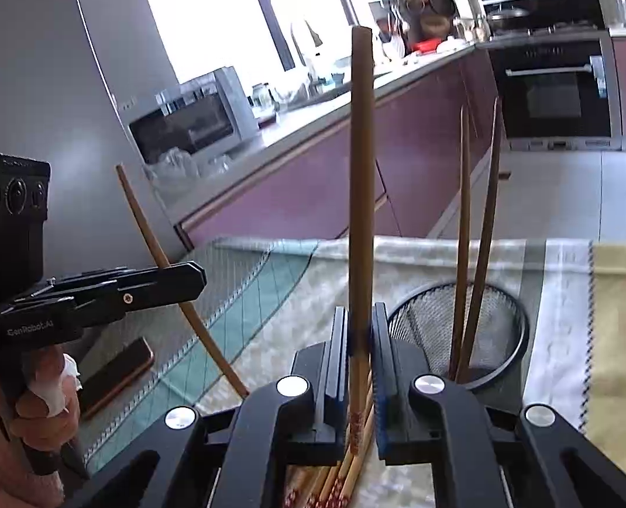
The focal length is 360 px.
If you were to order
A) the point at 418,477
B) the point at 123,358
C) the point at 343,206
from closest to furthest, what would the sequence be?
the point at 418,477
the point at 123,358
the point at 343,206

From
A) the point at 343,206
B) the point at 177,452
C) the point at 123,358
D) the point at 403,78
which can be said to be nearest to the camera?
the point at 177,452

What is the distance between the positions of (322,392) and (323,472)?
0.20 m

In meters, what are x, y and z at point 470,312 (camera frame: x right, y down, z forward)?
(0.095, 0.037, 0.202)

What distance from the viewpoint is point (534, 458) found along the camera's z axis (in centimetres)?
5.2

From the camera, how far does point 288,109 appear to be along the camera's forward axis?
58.72 inches

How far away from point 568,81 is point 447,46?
0.80 meters

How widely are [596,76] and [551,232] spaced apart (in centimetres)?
109.1

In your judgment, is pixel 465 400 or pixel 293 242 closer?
pixel 465 400

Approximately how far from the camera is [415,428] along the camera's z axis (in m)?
0.07

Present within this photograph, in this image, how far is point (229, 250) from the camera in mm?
610

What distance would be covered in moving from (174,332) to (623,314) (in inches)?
20.85

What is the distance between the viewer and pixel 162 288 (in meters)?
0.17

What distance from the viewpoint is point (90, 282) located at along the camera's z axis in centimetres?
19.5

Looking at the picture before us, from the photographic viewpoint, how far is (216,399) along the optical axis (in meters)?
0.34

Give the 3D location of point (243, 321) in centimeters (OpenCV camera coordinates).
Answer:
(-8.8, 8.5, 44.1)

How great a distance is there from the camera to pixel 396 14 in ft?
6.57

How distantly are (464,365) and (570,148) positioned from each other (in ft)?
7.65

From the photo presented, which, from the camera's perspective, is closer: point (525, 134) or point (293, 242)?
point (293, 242)

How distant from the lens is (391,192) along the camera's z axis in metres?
1.32

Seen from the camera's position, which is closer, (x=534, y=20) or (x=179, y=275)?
(x=179, y=275)

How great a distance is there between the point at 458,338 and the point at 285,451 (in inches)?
6.60

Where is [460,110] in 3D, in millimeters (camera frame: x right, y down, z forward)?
(805, -795, 1754)
